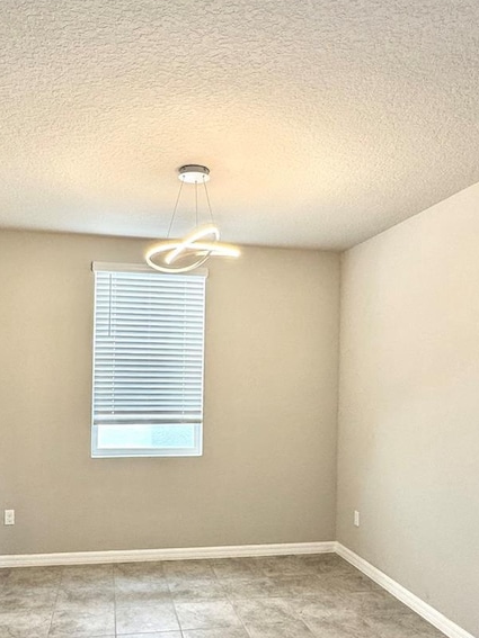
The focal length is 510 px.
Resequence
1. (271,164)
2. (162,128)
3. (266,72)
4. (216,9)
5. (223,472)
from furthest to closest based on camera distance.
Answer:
(223,472) > (271,164) > (162,128) > (266,72) > (216,9)

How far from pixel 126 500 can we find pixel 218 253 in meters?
2.25

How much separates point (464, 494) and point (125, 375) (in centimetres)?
254

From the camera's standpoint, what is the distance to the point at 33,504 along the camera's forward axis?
3745 mm

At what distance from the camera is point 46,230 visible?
3952mm

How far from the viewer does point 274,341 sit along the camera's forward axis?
14.4 feet

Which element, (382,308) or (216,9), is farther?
(382,308)

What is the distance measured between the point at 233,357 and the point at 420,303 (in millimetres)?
1550

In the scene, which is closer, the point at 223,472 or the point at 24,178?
the point at 24,178

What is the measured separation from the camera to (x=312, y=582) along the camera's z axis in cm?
359

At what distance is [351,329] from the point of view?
14.3 feet

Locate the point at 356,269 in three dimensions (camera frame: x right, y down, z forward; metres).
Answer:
(0.94, -0.38, 4.34)

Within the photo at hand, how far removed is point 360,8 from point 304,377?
312 cm

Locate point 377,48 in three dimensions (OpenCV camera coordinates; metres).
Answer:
(0.45, -0.88, 1.85)

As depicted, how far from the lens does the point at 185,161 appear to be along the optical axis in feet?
8.95

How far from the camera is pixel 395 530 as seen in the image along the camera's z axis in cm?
349

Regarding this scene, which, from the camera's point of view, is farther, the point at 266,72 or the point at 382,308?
the point at 382,308

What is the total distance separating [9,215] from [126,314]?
111cm

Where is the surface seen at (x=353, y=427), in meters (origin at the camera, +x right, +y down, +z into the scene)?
(0.92, 0.89, 4.19)

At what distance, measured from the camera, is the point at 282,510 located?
4.24 meters

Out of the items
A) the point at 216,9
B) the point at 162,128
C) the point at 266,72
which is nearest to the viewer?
the point at 216,9

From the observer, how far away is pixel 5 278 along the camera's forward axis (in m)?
3.89

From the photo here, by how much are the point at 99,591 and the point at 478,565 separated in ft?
7.75
